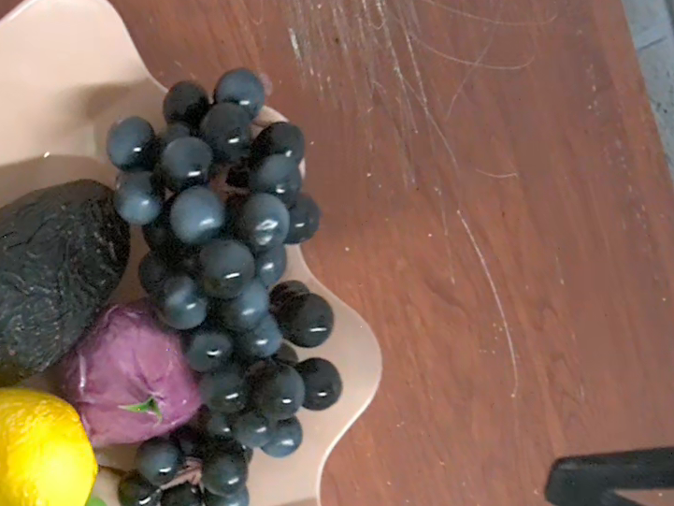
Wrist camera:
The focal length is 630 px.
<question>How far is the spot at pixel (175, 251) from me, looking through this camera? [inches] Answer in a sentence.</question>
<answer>It's roughly 8.6 in from the lens.</answer>
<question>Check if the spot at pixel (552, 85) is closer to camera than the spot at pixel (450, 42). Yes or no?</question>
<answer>No</answer>
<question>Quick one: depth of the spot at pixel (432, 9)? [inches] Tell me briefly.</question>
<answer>Roughly 18.2 in.</answer>
